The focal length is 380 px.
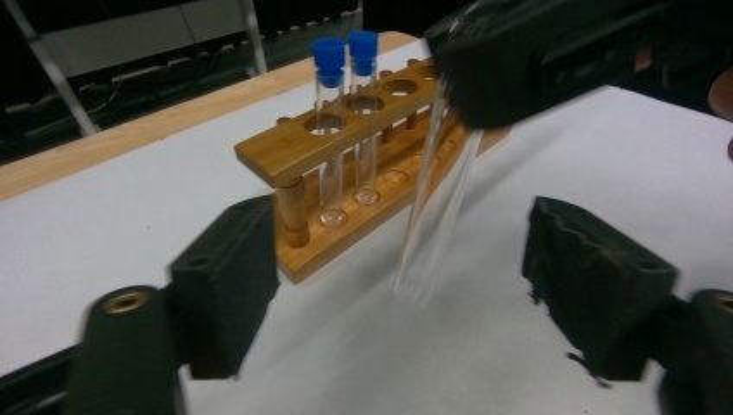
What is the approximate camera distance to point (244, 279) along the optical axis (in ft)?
0.265

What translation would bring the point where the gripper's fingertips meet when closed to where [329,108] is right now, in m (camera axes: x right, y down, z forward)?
(-0.029, -0.060, 0.084)

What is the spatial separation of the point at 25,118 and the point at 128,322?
215.3 cm

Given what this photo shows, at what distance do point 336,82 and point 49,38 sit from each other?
1.589m

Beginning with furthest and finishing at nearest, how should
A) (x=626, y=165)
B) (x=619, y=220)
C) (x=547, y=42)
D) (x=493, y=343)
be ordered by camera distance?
(x=626, y=165) → (x=619, y=220) → (x=493, y=343) → (x=547, y=42)

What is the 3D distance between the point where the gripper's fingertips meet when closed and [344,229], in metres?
0.132

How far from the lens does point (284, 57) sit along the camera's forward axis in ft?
6.650

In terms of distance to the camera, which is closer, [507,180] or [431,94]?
[431,94]

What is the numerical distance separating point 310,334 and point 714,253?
26.3cm

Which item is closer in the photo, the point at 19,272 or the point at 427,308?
the point at 427,308

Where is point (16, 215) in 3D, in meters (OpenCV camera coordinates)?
(-0.262, 0.005, 0.279)

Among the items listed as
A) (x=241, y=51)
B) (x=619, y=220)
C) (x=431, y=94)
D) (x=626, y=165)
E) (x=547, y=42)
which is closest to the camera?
(x=547, y=42)

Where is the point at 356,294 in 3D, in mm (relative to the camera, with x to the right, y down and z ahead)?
(-6, 52, 225)

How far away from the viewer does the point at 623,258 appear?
65mm

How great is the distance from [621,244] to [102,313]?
3.65 inches

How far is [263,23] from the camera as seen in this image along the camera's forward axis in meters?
2.118

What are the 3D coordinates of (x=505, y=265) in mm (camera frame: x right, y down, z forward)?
(88, 36, 238)

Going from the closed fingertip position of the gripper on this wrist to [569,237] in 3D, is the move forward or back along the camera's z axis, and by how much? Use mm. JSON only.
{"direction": "back", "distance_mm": 37}

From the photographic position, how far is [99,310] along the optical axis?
0.063 metres

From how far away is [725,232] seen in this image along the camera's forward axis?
0.255m

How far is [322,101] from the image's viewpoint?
19.5 centimetres

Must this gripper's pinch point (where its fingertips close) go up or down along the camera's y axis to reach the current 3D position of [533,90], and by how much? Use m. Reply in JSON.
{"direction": "up", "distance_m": 0.034}

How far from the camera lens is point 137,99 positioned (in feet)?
5.596

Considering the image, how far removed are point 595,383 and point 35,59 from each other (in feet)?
7.291

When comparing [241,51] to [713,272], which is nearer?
[713,272]

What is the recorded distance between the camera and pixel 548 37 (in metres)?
0.080

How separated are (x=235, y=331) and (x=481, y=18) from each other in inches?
3.66
